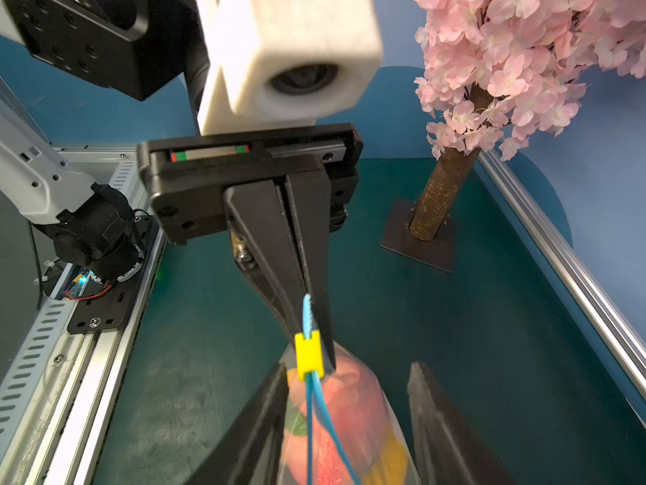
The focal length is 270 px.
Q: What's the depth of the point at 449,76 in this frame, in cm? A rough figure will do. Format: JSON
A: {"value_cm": 30}
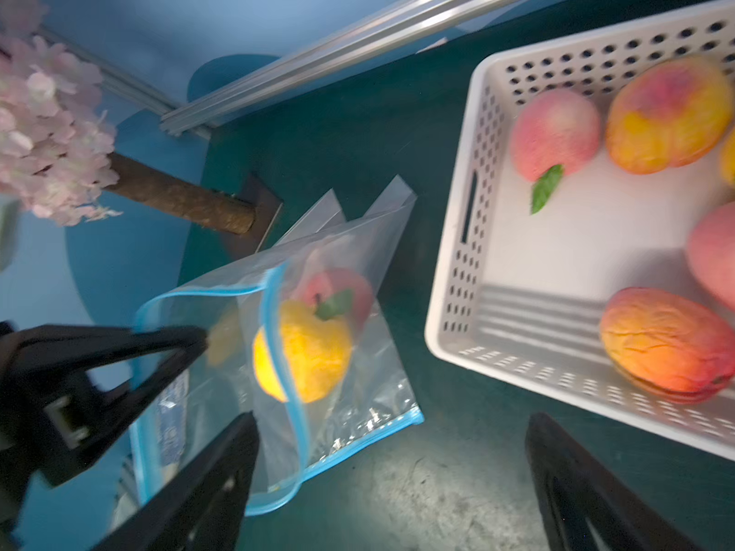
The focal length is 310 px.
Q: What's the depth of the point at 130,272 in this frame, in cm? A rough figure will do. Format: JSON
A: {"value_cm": 73}
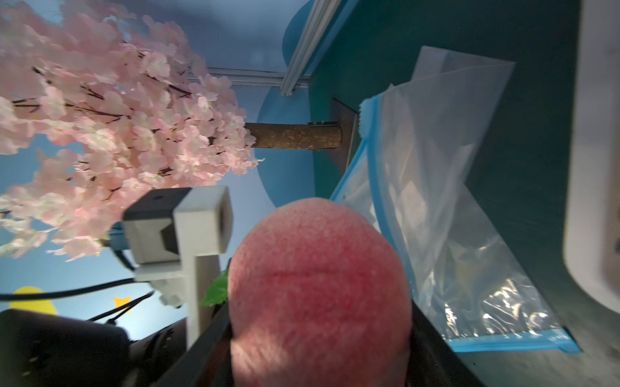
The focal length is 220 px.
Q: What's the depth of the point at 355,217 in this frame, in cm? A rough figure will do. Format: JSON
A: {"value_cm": 8}
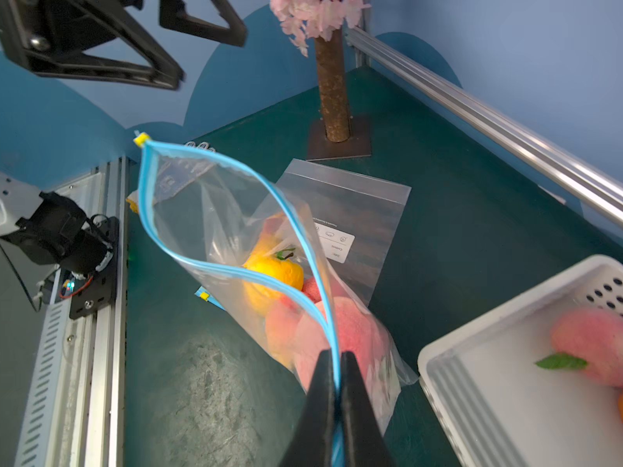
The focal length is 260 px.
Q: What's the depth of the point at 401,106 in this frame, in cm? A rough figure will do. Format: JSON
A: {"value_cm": 65}
